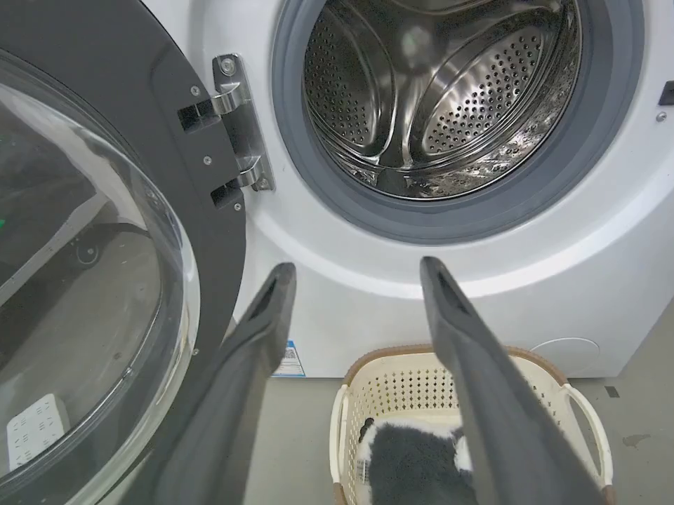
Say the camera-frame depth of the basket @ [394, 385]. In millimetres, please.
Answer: 544
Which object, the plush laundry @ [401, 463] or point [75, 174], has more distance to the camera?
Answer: plush laundry @ [401, 463]
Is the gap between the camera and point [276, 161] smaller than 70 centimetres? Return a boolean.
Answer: true
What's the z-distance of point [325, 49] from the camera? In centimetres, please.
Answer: 39.1
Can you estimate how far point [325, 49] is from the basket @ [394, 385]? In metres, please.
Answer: 0.481
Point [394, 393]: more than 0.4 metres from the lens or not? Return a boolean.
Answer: true
